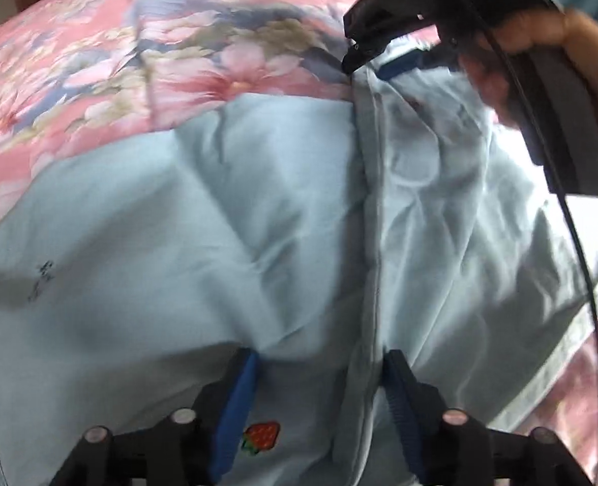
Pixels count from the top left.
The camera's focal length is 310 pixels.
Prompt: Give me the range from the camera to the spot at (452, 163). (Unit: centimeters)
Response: Approximately 17.7 centimeters.

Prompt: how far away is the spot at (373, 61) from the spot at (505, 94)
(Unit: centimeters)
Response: The distance is about 15.8 centimeters.

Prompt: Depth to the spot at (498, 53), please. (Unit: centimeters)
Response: Approximately 10.0 centimeters.

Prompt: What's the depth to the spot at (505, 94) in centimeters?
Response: 11.4 centimeters from the camera.

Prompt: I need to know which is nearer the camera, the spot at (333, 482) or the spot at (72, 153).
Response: The spot at (333, 482) is closer to the camera.

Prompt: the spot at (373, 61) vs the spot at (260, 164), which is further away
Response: The more distant is the spot at (373, 61).

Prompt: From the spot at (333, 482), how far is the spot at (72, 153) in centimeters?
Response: My estimate is 24.5 centimeters.

